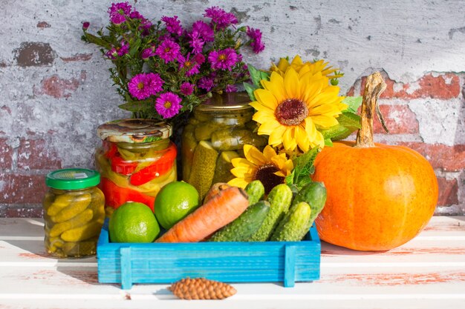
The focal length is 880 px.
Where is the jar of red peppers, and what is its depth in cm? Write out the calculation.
Position in the image: (134, 161)
Opposite edges: (109, 215), (148, 119)
Size in pixels = sqrt((148 - 109)^2 + (215 - 119)^2) = 104 px
Actual size ≈ 11.9 cm
Distance from the camera = focal length * actual size / size in pixels = 880 * 11.9 / 104 = 100.7 cm
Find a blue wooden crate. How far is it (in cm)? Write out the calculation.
Position in the image: (208, 260)
Opposite edges: (99, 262), (319, 260)
Size in pixels = sqrt((319 - 99)^2 + (262 - 260)^2) = 220 px
Actual size ≈ 22.7 cm
Distance from the camera = focal length * actual size / size in pixels = 880 * 22.7 / 220 = 90.8 cm
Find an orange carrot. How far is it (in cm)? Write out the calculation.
Position in the image: (209, 217)
Opposite edges: (155, 241), (246, 194)
Size in pixels = sqrt((246 - 155)^2 + (241 - 194)^2) = 102 px
Actual size ≈ 10.7 cm
Distance from the camera = focal length * actual size / size in pixels = 880 * 10.7 / 102 = 92.3 cm
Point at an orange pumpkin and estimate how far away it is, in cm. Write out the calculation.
Position in the image: (373, 187)
Opposite edges: (368, 76), (376, 250)
Size in pixels = sqrt((376 - 368)^2 + (250 - 76)^2) = 174 px
Actual size ≈ 19.4 cm
Distance from the camera = focal length * actual size / size in pixels = 880 * 19.4 / 174 = 98.1 cm
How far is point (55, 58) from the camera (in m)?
1.100
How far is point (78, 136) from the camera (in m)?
1.124
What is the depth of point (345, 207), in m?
0.983
